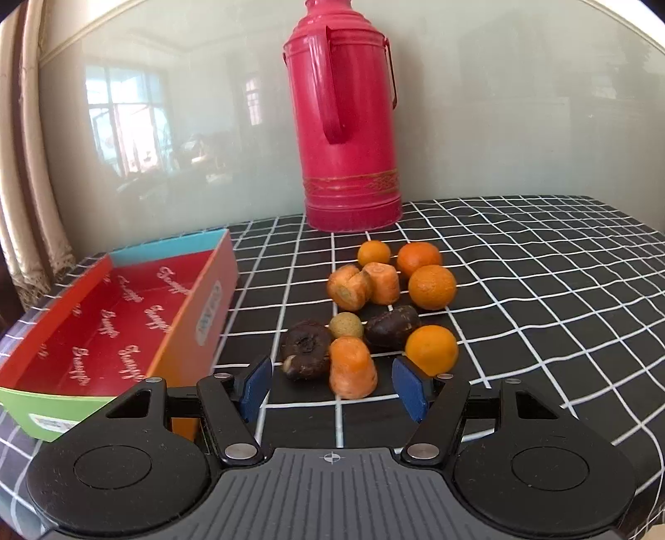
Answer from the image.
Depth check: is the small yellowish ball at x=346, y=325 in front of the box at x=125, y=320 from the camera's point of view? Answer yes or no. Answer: yes
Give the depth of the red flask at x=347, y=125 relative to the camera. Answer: 0.344 m
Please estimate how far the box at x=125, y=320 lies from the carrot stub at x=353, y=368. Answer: 0.250 m
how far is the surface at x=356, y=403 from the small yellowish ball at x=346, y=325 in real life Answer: 0.053 m
